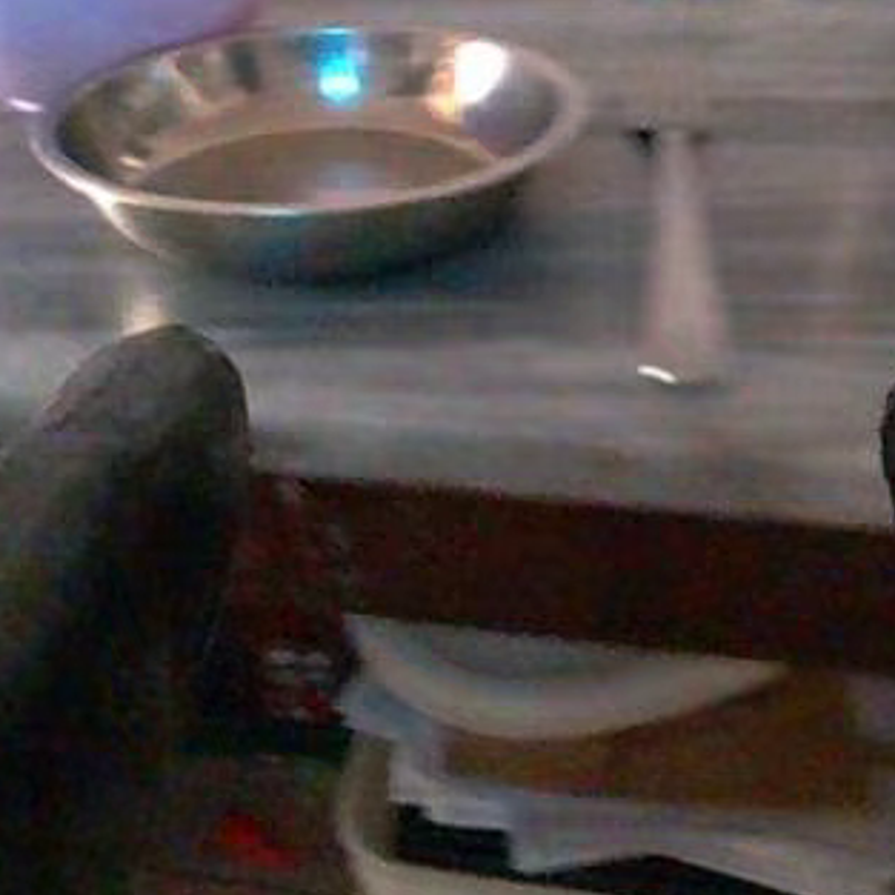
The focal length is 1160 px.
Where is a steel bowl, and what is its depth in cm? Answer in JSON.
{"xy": [284, 152], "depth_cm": 34.2}
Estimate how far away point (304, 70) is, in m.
0.354
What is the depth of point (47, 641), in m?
0.063
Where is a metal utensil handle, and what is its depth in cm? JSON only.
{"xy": [684, 324], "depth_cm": 28.1}
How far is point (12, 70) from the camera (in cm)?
34.0
